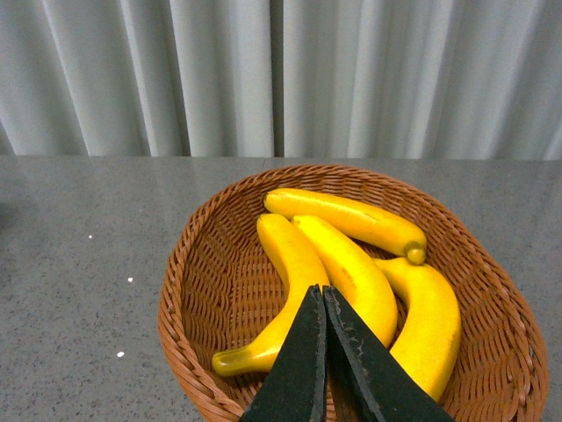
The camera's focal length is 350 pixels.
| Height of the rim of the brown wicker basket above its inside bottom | 5.9 centimeters |
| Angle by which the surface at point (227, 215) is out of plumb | 19 deg |
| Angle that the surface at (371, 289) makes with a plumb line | 86 deg |
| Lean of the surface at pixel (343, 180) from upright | 16 deg |
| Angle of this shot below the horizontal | 31 deg |
